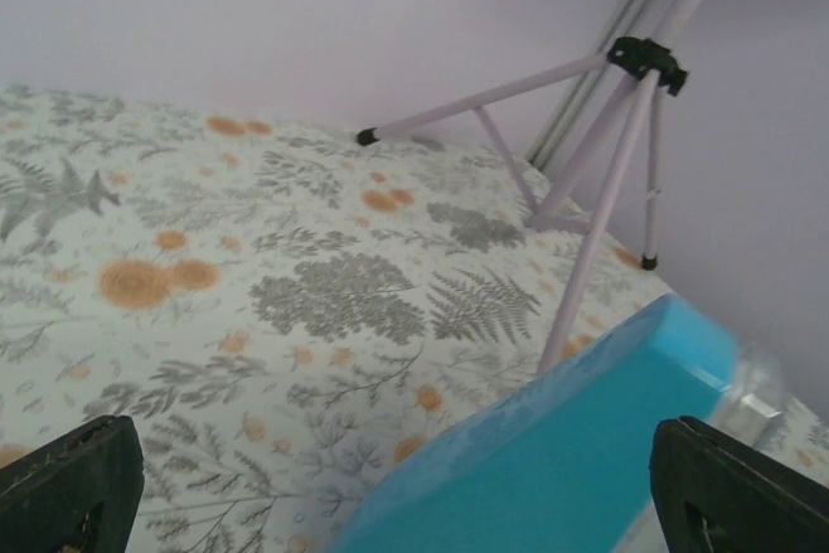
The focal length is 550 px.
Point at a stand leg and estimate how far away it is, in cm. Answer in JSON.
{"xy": [594, 62], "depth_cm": 50.4}
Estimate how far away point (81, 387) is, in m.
0.287
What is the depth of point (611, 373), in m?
0.165
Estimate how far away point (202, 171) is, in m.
0.493
